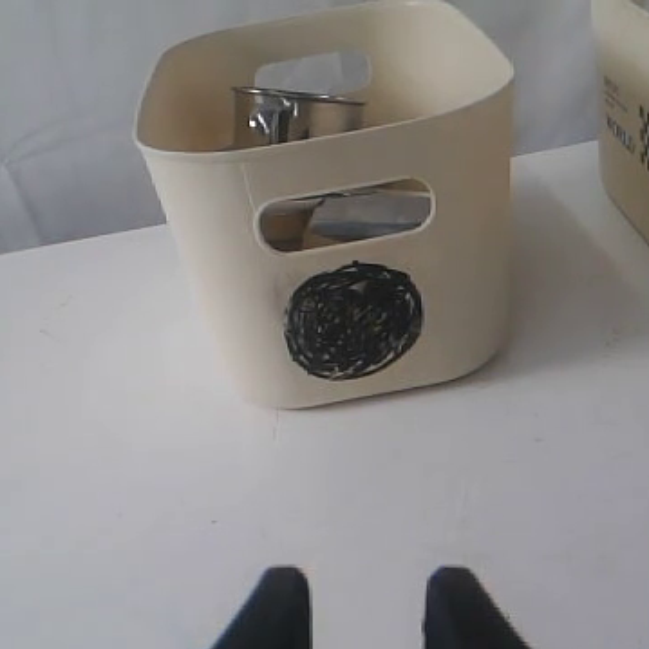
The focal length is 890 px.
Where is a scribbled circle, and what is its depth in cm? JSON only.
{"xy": [355, 315], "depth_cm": 43.1}
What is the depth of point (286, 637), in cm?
11.3
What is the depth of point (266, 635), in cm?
10.5
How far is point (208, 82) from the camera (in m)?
0.57
